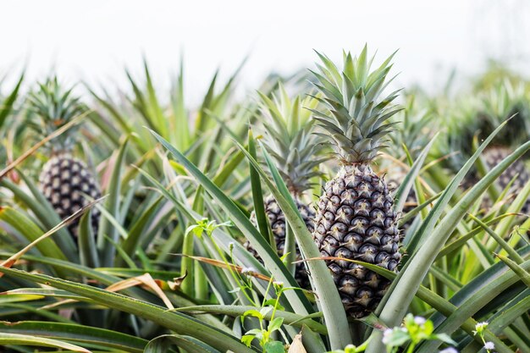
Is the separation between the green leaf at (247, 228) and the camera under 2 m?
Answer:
yep
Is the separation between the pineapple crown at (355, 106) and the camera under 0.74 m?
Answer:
nope
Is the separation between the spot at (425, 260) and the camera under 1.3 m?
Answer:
yep
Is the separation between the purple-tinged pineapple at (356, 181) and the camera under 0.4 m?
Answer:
nope
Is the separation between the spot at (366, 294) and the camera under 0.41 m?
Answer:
nope
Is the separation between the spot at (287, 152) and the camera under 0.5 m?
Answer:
nope
